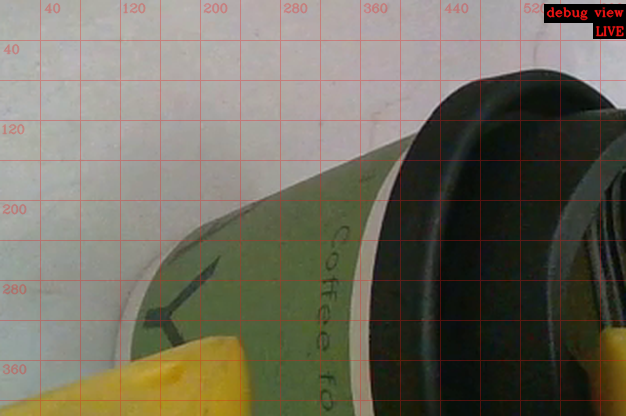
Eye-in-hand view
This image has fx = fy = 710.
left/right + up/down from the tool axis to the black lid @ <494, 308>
right: 0.4in; up: 0.4in
